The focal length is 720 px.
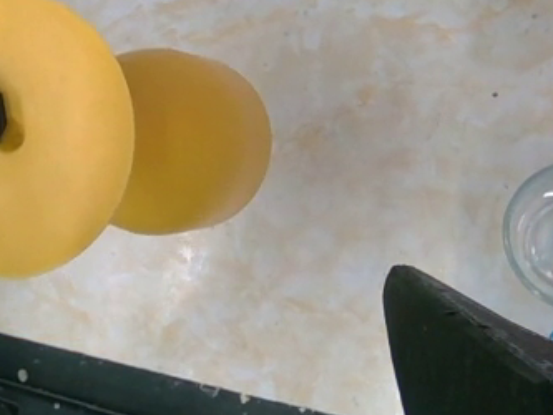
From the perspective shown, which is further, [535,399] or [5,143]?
[5,143]

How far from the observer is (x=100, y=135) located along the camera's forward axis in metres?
0.17

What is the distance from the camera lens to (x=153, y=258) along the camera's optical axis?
52.2 cm

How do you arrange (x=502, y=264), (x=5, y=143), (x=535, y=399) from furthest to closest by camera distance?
(x=502, y=264) > (x=5, y=143) > (x=535, y=399)

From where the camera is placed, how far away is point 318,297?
0.48 metres

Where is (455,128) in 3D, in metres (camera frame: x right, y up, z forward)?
(0.110, 0.050, 0.462)

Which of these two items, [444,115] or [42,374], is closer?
[444,115]

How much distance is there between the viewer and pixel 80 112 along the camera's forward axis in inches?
6.89

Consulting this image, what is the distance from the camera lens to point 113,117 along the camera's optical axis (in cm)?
17.3

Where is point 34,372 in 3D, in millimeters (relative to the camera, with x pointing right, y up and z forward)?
(-193, -131, 555)

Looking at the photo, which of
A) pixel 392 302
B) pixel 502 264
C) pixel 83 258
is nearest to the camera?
pixel 392 302

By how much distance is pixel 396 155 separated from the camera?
1.547 feet

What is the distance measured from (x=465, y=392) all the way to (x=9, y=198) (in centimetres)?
12.3

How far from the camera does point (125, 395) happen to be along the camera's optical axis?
0.53 meters

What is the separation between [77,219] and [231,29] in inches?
14.44

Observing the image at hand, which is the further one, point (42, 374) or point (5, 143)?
point (42, 374)

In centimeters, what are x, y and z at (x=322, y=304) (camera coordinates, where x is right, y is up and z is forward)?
(2.8, -6.3, 47.8)

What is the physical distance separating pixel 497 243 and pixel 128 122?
1.063 ft

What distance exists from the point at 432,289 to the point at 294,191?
0.36m

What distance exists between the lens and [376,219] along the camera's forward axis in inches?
18.59

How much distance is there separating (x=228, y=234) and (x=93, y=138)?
0.33 meters

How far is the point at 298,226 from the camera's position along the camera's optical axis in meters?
0.49

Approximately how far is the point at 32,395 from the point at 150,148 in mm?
380
